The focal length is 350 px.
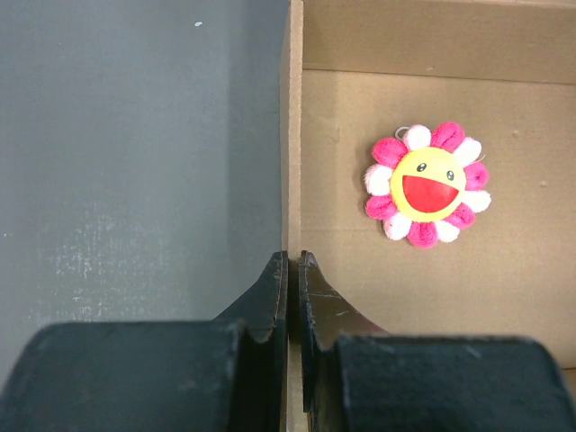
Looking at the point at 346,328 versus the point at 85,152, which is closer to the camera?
the point at 346,328

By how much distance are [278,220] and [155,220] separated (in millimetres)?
66

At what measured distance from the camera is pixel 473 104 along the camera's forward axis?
207 millimetres

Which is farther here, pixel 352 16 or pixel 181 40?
pixel 181 40

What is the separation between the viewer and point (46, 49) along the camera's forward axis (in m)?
0.184

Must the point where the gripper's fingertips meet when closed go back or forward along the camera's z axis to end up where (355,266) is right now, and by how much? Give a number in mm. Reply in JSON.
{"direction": "forward", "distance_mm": 48}

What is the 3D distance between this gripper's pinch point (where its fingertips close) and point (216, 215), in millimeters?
62

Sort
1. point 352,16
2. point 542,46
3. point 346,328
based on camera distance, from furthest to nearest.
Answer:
point 542,46
point 352,16
point 346,328

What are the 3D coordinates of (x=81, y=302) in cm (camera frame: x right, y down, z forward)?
(-10.9, 4.4, 17.9)

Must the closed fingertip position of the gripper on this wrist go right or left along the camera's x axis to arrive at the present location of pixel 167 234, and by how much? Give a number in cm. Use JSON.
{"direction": "left", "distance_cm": 6.7}

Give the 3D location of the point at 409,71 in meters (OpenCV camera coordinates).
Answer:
(0.066, -0.082, 0.197)

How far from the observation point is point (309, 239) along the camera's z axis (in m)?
0.194

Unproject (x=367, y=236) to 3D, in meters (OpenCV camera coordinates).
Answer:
(0.042, 0.011, 0.198)

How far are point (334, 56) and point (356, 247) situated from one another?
103 mm

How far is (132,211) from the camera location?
18.5 centimetres

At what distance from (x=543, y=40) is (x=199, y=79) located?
6.85 inches

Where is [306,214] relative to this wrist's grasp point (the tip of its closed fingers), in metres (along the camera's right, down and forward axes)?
(0.007, -0.020, 0.046)

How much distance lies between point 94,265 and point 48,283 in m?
0.024

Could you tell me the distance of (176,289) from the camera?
0.186 meters

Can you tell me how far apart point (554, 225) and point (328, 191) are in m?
0.143

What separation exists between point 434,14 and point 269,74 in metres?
0.089

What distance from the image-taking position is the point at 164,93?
191mm

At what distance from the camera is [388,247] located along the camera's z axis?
0.200 metres

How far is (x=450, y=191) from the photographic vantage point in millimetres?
182

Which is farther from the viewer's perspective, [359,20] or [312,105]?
[312,105]

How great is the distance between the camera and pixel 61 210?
181mm

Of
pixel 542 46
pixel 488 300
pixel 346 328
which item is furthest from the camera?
pixel 488 300
